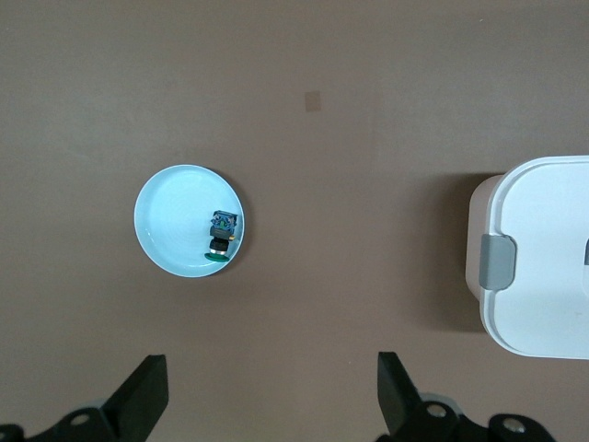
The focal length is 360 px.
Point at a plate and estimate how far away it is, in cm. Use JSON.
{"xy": [179, 200], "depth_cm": 59.1}
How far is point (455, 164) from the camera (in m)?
0.542
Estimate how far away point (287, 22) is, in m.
0.536
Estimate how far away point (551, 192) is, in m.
0.394
